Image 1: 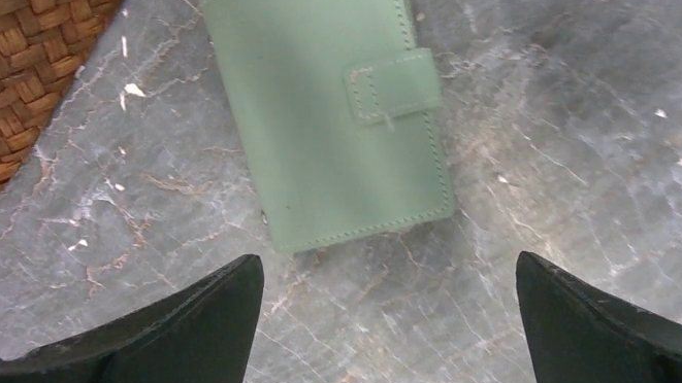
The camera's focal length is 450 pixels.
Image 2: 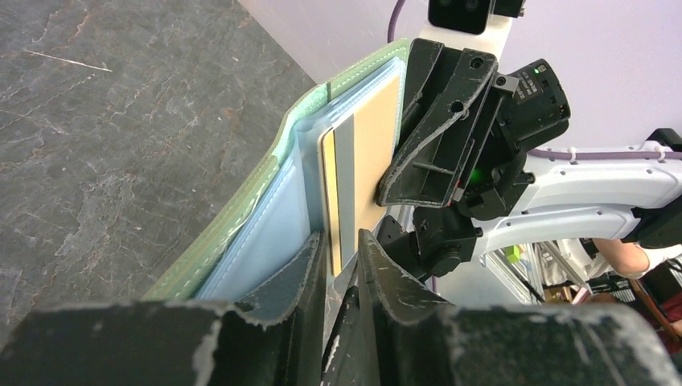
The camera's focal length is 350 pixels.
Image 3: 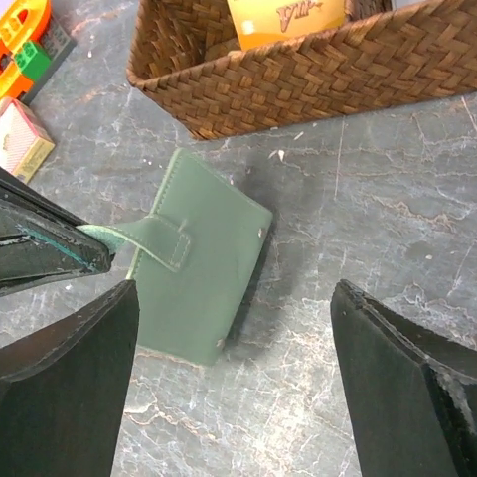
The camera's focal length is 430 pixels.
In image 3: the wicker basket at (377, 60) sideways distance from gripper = Right 3 inches
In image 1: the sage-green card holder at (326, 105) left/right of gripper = Left
